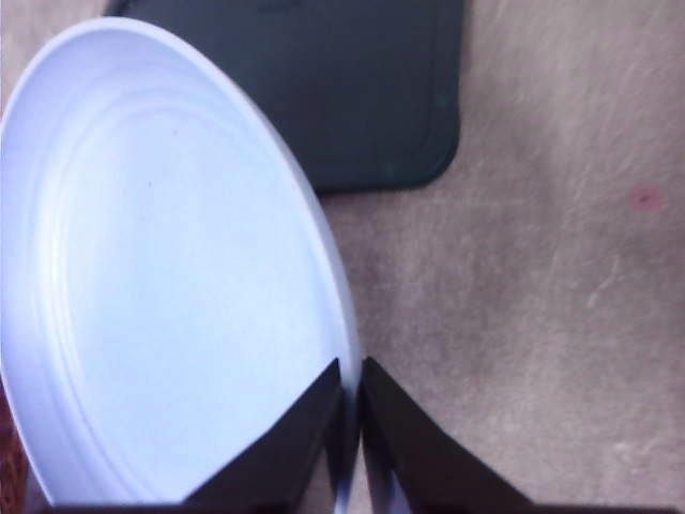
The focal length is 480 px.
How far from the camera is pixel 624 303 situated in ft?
0.620

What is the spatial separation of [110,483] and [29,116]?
5.80 inches

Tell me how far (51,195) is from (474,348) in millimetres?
188

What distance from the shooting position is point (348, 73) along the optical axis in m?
0.257

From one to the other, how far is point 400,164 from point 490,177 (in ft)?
0.139

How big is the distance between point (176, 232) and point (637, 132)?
18.5cm

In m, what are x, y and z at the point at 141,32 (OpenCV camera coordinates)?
(-0.057, -0.060, 0.131)

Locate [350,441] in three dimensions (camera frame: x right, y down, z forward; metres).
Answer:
(0.000, 0.041, 0.106)

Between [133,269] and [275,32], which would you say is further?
[275,32]

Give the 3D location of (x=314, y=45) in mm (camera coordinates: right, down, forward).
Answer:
(-21, -117, 270)

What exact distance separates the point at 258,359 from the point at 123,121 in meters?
0.095

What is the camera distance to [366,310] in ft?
0.769

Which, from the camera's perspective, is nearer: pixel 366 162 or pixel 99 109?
pixel 99 109

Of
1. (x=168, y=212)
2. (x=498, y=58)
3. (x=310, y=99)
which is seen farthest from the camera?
(x=310, y=99)

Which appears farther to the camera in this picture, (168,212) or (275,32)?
(275,32)

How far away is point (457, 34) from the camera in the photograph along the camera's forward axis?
0.756 ft

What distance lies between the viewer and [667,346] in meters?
0.181

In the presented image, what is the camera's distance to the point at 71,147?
185mm

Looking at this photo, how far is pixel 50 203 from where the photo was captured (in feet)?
0.660

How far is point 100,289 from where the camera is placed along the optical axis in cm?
20.2

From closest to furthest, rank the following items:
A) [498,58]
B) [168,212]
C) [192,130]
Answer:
[192,130] → [168,212] → [498,58]

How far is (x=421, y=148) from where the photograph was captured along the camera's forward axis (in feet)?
0.755

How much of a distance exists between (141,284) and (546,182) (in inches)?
6.76
